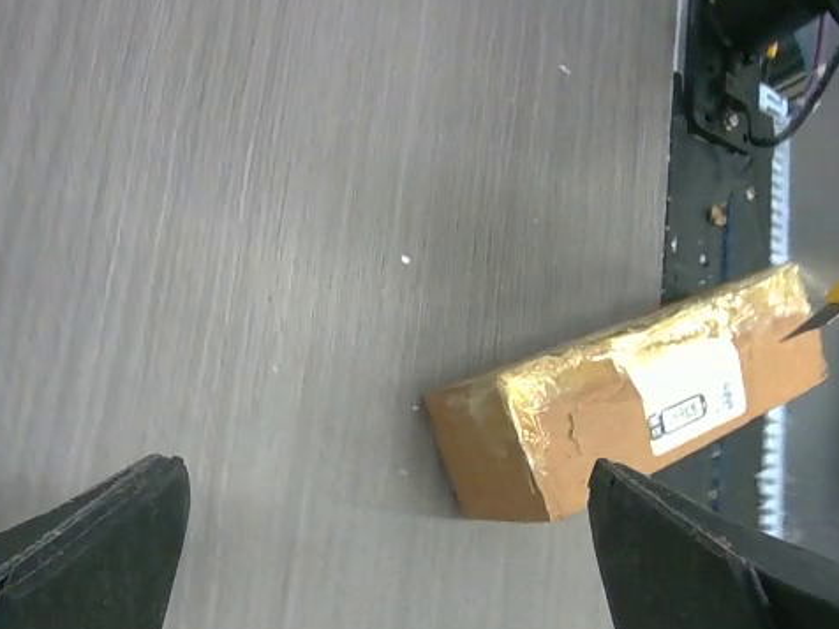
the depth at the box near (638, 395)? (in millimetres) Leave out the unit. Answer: 338
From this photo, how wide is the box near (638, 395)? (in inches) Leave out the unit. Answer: 2.8
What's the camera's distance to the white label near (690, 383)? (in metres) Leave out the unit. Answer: 0.354
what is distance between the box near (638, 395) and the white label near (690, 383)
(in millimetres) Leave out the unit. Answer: 36
